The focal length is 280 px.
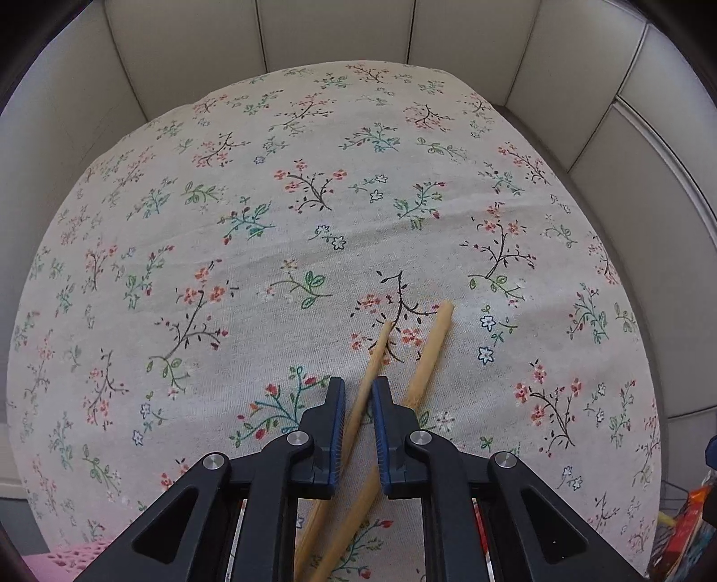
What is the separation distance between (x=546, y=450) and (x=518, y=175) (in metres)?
0.215

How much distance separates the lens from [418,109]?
21.6cm

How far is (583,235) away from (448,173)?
130 millimetres

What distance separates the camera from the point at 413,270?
154 millimetres

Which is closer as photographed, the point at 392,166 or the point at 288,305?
the point at 288,305

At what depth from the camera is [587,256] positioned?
164 mm

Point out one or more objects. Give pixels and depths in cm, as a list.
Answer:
- floral tablecloth (314,202): 17.1 cm

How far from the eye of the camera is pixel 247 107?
0.706 ft

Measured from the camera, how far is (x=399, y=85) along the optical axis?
23.5 cm

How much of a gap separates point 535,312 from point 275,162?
8.41 inches

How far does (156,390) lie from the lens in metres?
0.123

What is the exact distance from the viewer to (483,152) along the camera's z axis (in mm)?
199

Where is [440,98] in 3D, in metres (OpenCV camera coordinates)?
(0.091, -0.244, 0.231)

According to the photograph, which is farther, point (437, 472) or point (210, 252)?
point (210, 252)

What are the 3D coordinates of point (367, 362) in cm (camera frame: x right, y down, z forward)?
(0.4, 2.3, 13.3)

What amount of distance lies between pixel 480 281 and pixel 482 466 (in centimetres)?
11.1

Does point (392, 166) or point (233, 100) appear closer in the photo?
point (392, 166)

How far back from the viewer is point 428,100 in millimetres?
228
